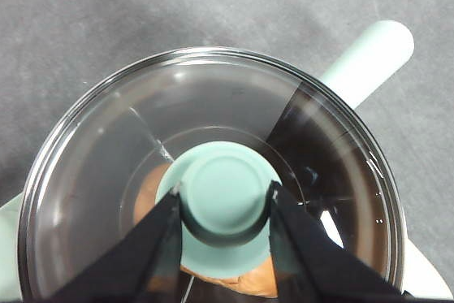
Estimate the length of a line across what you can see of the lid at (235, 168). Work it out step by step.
Real size ≈ 15.4 cm
Opposite edges: (29, 176), (386, 163)
Apparent size = sqrt((386 - 29)^2 + (176 - 163)^2) = 357 px
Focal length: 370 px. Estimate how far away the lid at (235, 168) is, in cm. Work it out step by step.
Distance from the camera = focal length * real size / apparent size = 370 * 15.4 / 357 = 16.0 cm
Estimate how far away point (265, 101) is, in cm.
19.1
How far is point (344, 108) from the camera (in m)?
0.18
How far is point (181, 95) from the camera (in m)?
0.18
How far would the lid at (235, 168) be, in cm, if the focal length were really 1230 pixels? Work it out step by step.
Distance from the camera = focal length * real size / apparent size = 1230 * 15.4 / 357 = 53.1 cm
